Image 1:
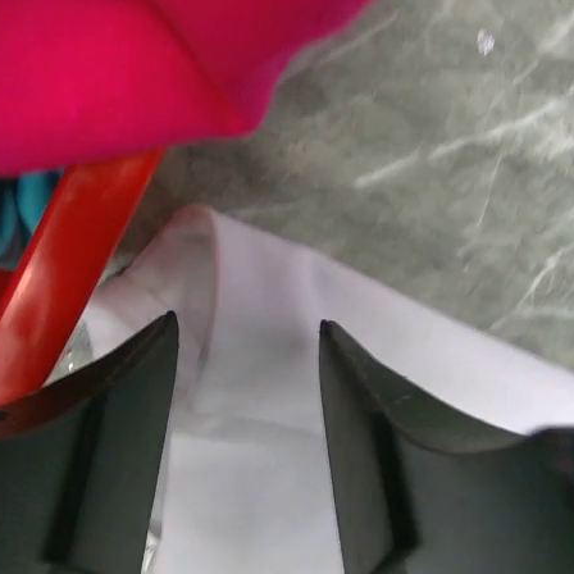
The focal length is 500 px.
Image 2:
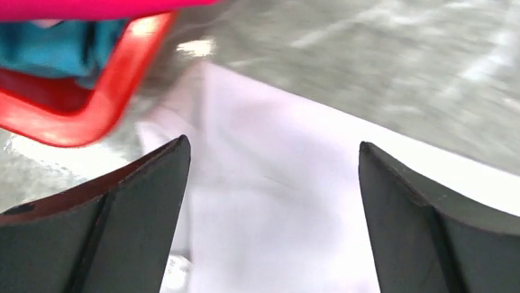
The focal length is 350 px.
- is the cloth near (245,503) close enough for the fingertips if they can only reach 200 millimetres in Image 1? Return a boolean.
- true
